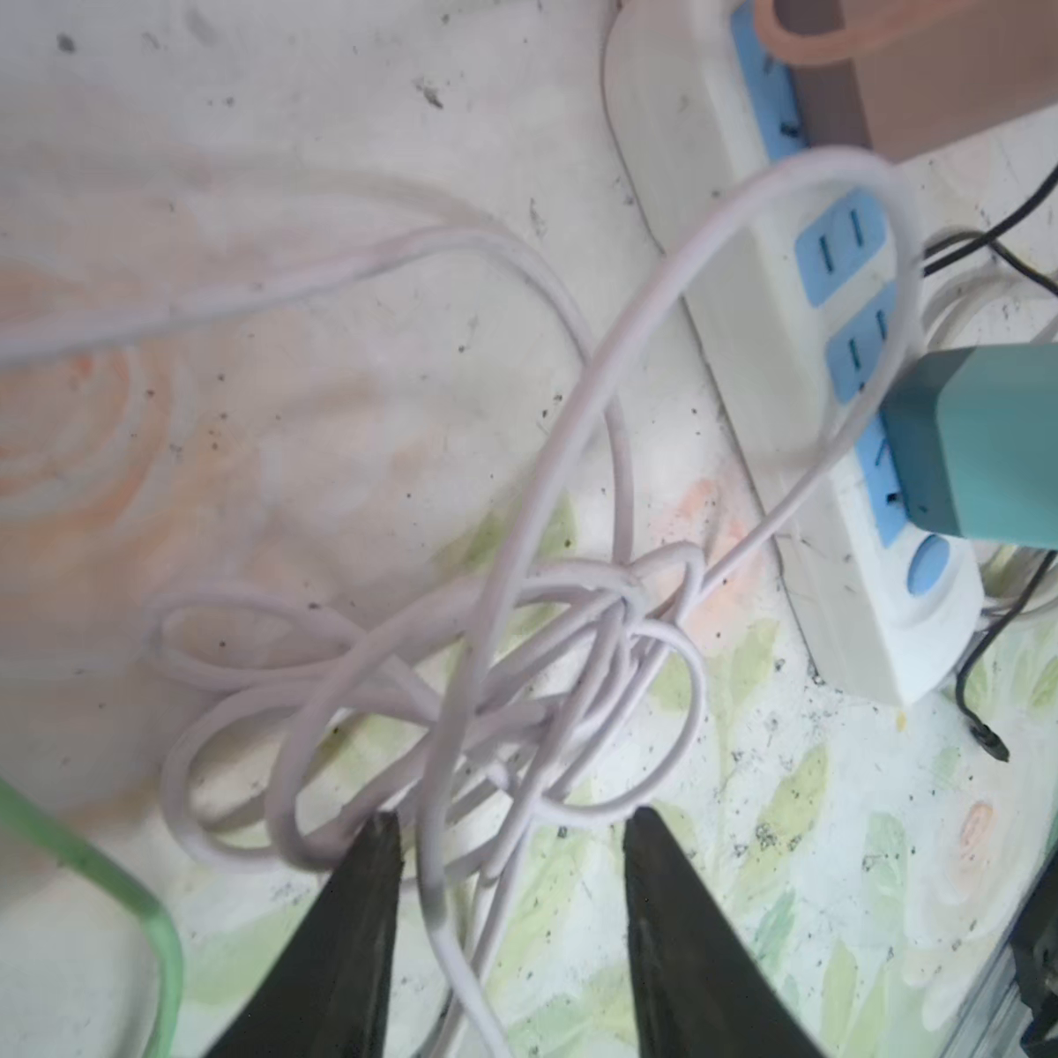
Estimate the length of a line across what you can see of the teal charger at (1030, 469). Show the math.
Physical size ≈ 4.3 cm
Edge pixels: (1024, 345), (1034, 545)
Apparent size = √((1034 - 1024)² + (545 - 345)²) = 200 px
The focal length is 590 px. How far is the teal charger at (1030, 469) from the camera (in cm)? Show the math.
Depth = focal length × physical size / apparent size = 590 × 4.3 / 200 = 12.7 cm
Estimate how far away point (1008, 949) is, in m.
0.307
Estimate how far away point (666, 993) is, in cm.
7.0
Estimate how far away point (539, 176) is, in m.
0.129
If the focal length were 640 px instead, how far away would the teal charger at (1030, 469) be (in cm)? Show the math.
Depth = focal length × physical size / apparent size = 640 × 4.3 / 200 = 13.8 cm
